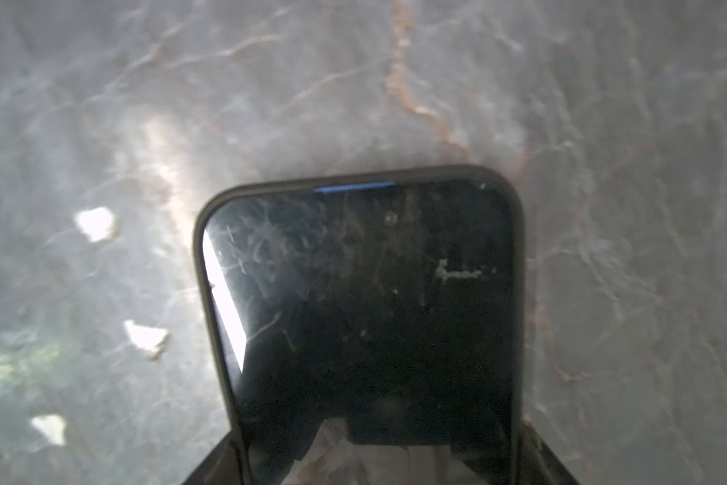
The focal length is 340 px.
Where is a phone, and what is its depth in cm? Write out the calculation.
Position in the image: (363, 276)
Edge pixels: (217, 366), (519, 366)
Apparent span = 519 - 217 = 302 px
Physical span ≈ 8.2 cm
Distance = focal length × physical span / apparent span = 340 × 8.2 / 302 = 9.2 cm
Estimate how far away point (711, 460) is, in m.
0.10
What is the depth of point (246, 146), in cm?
8.0
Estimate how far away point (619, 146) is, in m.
0.08
